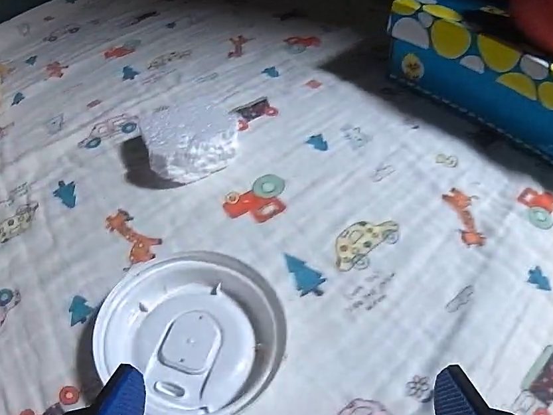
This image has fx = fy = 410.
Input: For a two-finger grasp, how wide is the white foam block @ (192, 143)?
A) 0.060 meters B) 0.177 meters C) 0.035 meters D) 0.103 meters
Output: A)
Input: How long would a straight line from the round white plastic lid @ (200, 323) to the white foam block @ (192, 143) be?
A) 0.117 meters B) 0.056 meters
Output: A)
